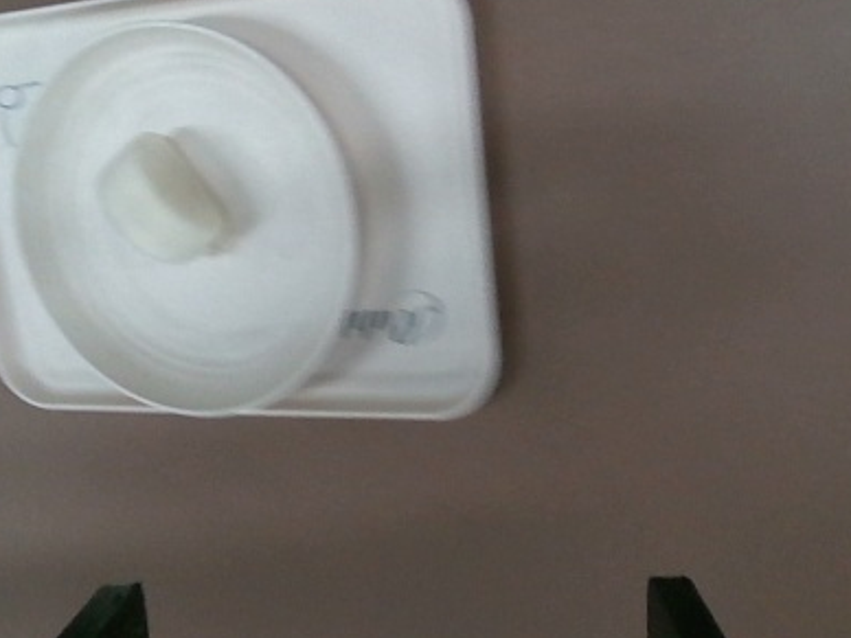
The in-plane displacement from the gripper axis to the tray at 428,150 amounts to 0.1 cm to the right and 9.5 cm up.
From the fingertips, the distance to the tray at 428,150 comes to 26.1 cm.
